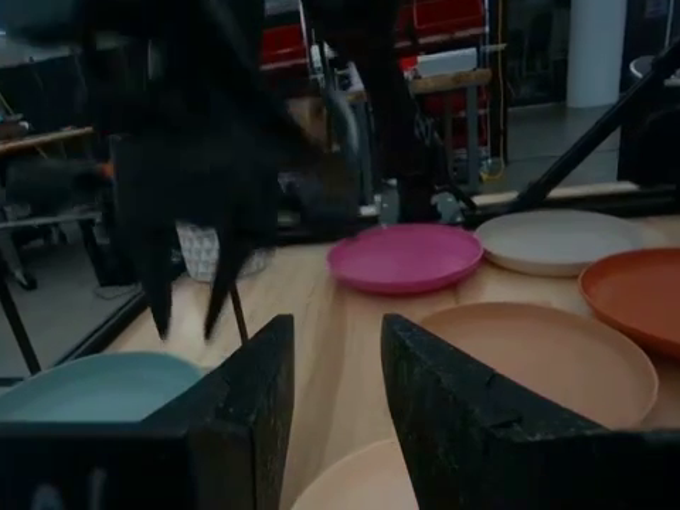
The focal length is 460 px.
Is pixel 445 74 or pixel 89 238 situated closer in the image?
pixel 445 74

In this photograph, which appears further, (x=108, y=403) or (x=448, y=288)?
(x=448, y=288)

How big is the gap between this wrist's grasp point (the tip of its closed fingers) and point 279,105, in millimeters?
151

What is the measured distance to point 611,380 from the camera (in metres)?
0.368

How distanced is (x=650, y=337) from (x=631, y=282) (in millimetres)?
123

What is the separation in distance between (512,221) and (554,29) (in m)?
4.445

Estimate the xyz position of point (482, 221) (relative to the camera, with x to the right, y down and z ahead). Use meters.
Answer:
(0.212, -0.050, 0.709)

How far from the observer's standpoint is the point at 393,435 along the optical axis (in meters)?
0.336

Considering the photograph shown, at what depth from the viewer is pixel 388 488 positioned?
294mm

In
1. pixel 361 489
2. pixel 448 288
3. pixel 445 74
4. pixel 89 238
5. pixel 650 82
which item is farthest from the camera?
pixel 89 238

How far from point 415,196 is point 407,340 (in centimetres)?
64.5

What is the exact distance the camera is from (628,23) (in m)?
4.131

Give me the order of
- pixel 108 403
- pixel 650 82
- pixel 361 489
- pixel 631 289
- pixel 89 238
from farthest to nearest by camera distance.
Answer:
pixel 89 238 → pixel 650 82 → pixel 631 289 → pixel 108 403 → pixel 361 489

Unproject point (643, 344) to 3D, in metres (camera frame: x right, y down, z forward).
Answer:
(0.238, 0.071, 0.377)

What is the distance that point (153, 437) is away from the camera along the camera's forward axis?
34mm

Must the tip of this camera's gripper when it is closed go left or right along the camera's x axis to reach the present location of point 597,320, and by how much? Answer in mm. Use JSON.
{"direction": "right", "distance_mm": 215}

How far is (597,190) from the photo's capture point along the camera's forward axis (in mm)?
761

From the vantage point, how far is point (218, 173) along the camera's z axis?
0.697 feet

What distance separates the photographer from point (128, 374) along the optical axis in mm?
348

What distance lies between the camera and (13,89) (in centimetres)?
388.2

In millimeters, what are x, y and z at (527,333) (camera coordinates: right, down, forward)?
(173, 73, 438)

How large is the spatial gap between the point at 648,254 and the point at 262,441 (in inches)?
21.24

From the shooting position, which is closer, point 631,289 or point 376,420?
point 376,420

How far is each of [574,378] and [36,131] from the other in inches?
184.11

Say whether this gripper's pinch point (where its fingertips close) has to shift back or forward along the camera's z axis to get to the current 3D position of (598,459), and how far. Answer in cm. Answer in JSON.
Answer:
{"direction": "back", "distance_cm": 6.8}

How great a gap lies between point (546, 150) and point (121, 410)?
12.242 feet

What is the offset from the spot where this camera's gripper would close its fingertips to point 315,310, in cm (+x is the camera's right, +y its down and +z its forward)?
(-3.1, 4.4, 41.9)
